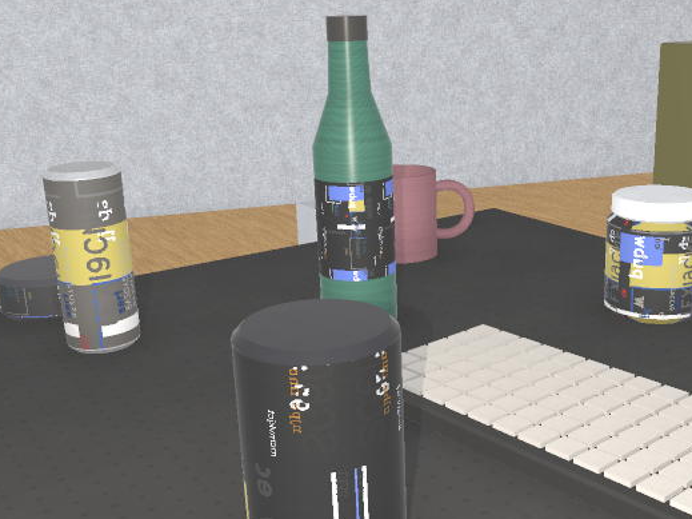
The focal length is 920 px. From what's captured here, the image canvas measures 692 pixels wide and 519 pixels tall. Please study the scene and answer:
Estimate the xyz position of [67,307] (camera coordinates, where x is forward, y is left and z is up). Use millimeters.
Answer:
(681, 201, -35)

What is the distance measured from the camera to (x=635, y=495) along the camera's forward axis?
431 mm

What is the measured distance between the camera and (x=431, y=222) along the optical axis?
0.88 meters

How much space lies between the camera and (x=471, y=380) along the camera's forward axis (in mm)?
564

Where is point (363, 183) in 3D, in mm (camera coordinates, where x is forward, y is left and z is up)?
(677, -13, 55)

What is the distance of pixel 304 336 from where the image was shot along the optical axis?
0.39m

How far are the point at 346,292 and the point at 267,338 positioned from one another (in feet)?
1.03

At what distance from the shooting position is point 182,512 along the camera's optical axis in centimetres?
46.8

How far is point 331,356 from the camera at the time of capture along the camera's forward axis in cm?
37.2

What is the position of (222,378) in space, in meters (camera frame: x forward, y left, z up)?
(0.632, 0.084, -0.081)

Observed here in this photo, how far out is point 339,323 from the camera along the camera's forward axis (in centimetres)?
40.2

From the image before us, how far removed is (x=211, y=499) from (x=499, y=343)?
234 millimetres

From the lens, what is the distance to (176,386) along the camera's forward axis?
62.3 centimetres

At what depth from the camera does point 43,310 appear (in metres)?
0.76
